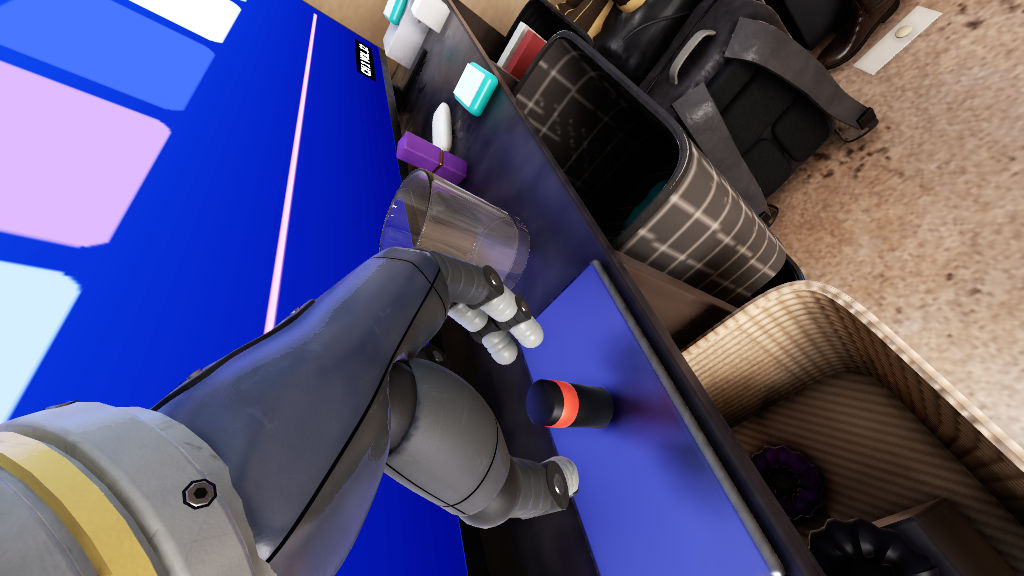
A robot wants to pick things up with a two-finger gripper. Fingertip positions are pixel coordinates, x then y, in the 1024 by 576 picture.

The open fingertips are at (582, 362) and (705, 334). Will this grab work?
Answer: No

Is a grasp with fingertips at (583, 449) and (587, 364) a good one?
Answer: Yes

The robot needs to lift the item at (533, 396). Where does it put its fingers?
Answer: [[580, 449], [583, 363]]

